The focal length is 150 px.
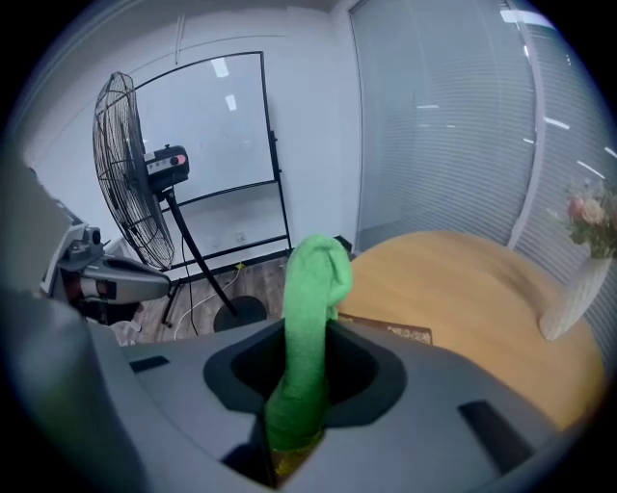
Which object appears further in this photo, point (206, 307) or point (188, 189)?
point (206, 307)

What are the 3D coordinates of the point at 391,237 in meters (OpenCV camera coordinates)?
(0.608, -0.078, 1.011)

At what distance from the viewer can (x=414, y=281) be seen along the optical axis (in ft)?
0.801

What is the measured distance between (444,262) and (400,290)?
0.564ft

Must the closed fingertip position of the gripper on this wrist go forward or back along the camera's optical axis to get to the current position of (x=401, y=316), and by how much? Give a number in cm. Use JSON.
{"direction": "forward", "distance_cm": 8.5}

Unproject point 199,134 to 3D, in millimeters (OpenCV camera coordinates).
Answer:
(-673, -686, 617)

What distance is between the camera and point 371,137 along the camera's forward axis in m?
0.889

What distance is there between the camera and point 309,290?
94 mm

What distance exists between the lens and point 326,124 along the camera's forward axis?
1066 millimetres

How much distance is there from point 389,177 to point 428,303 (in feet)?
3.124

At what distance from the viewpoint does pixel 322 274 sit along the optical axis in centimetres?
9.9

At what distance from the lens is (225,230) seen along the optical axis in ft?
4.059

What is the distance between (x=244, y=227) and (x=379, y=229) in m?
1.192

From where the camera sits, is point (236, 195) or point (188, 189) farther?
point (236, 195)

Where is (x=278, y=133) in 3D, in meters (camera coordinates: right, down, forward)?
(-0.265, -0.932, 0.995)

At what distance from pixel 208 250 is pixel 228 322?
73.6cm

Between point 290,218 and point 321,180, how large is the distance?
0.477 m

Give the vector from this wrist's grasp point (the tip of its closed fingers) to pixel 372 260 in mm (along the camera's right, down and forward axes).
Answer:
(143, -25, 200)

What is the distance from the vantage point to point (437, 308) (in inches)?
7.45

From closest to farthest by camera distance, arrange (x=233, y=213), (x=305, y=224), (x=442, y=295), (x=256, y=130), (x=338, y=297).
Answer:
(x=338, y=297) → (x=442, y=295) → (x=256, y=130) → (x=233, y=213) → (x=305, y=224)

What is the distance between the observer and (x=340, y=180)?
1401 mm

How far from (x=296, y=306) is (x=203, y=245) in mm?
1522

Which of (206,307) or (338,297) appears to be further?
(206,307)

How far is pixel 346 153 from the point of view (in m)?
1.190

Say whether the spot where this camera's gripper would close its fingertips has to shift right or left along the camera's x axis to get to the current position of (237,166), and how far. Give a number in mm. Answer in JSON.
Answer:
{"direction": "left", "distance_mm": 454}

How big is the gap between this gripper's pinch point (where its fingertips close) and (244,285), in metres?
1.368

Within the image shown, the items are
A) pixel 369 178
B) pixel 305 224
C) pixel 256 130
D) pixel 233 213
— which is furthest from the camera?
pixel 305 224
